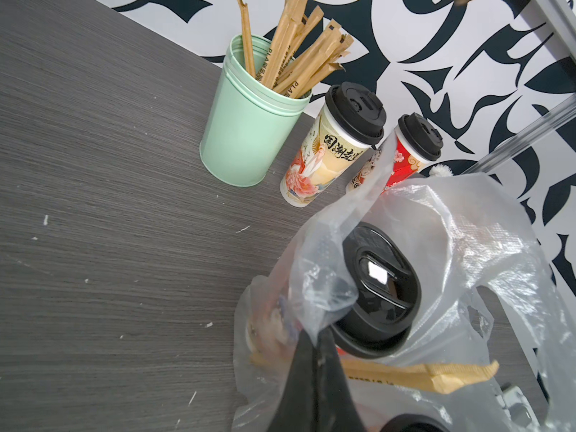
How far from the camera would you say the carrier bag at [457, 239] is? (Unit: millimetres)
around 168 millimetres

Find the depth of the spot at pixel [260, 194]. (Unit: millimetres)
around 379 millimetres

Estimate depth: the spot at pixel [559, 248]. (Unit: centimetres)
around 54.7 centimetres

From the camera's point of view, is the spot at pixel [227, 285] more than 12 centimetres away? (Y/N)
Y

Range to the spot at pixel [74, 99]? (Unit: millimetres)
around 310 millimetres

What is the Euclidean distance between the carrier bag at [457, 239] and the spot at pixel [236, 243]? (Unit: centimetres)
around 24.4 centimetres

